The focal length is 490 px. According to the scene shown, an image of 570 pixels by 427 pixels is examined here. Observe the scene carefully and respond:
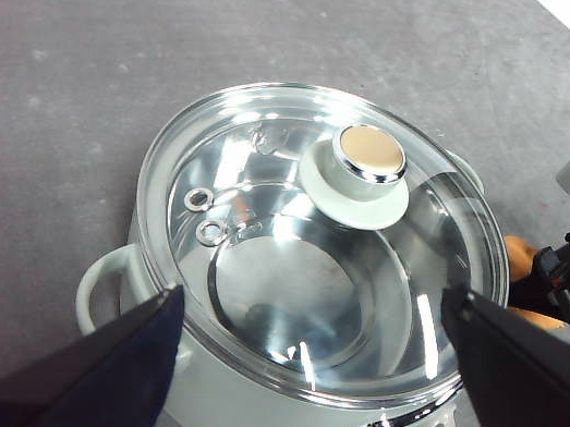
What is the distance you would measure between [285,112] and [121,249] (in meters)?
0.158

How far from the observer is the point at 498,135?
0.653m

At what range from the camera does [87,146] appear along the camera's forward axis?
18.54 inches

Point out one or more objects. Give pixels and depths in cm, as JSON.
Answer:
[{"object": "lid", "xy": [286, 253], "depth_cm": 38.4}, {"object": "pot", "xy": [205, 381], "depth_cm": 26.2}]

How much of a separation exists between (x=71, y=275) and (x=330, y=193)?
0.228 meters

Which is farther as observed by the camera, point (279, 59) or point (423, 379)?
point (279, 59)

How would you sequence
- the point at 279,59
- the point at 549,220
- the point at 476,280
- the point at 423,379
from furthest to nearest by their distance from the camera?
1. the point at 279,59
2. the point at 549,220
3. the point at 476,280
4. the point at 423,379

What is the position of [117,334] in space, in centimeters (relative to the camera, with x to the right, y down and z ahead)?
(-3.4, 2.4, 10.3)

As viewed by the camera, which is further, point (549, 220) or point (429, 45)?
point (429, 45)

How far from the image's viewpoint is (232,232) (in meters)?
0.346

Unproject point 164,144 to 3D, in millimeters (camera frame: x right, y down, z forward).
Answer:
(-74, -43, 309)

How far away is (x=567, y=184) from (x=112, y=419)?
15.63 inches

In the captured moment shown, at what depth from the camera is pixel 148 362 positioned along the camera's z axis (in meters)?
0.110

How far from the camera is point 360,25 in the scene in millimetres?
732

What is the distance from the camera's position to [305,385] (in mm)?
240

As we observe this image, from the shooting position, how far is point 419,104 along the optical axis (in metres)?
0.650

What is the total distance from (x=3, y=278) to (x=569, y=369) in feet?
1.282

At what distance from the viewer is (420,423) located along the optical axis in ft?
0.879
